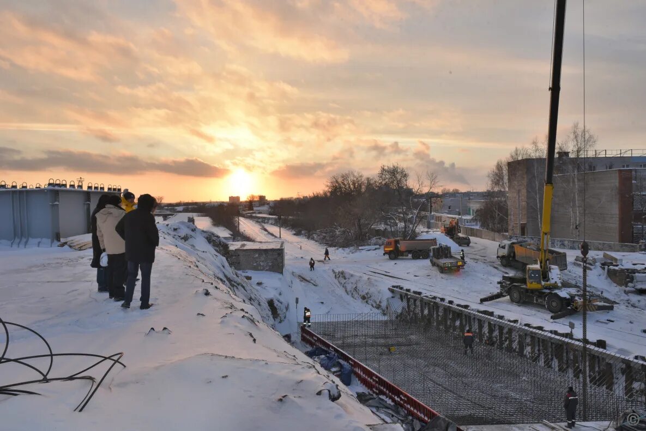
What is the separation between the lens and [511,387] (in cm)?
1374

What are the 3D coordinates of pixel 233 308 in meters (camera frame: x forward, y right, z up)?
(8.47, -1.91, -1.99)

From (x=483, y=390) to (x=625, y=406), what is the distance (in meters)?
4.19

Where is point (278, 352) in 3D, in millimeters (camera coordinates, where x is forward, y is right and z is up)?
(6219, -693, -2156)

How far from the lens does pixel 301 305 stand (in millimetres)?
25875

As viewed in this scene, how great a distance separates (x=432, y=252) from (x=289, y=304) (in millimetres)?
13468

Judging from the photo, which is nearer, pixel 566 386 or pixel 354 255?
pixel 566 386

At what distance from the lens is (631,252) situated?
30.5 meters

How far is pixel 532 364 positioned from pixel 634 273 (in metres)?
11.7

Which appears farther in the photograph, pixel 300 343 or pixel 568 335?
pixel 300 343

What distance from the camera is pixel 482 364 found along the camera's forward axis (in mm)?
15797

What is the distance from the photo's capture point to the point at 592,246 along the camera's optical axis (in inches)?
1318

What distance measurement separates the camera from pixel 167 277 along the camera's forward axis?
10633mm

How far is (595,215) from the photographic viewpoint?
3844 cm

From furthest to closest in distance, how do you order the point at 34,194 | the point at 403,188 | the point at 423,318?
the point at 403,188
the point at 423,318
the point at 34,194

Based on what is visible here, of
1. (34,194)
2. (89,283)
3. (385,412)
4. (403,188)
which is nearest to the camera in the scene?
(89,283)

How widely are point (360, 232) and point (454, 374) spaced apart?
4250cm

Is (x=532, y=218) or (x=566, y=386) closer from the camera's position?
(x=566, y=386)

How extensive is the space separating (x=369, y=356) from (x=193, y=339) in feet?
40.6

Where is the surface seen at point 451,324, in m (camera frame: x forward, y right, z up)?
(20.42, 6.60, -5.62)

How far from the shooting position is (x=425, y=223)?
250ft

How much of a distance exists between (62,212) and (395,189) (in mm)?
44162

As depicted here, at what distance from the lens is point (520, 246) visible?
94.1ft
